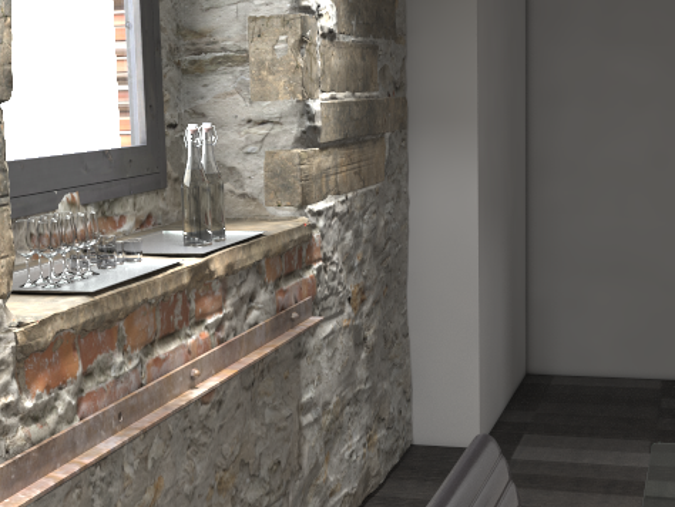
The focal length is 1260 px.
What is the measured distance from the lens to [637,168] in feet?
20.1

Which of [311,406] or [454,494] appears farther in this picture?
[311,406]

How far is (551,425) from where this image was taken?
542cm

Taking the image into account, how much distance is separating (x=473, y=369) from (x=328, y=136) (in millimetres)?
1508

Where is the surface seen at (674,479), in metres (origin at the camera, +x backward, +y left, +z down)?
(-2.38, -0.63, 0.42)

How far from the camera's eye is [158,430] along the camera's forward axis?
2.73m

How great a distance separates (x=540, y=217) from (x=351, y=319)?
2327mm

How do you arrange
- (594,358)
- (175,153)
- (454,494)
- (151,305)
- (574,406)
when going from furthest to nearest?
1. (594,358)
2. (574,406)
3. (175,153)
4. (151,305)
5. (454,494)

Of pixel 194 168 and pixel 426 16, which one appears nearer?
pixel 194 168

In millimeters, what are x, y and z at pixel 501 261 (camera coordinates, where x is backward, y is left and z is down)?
(-5574, -722, 36)

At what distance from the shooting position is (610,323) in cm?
625

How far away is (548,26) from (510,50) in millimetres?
533

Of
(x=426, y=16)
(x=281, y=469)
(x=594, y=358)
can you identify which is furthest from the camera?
(x=594, y=358)

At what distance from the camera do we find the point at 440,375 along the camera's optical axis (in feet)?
16.7

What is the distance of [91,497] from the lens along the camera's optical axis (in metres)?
2.43

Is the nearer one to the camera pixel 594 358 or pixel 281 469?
pixel 281 469

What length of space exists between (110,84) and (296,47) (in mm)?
607

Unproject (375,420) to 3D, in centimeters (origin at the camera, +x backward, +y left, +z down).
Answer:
(-457, -14, 61)

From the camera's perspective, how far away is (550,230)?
247 inches

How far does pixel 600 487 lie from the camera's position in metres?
4.56

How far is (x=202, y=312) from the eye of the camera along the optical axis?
297cm

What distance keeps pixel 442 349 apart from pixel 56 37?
8.06ft

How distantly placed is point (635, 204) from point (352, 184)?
2339 millimetres
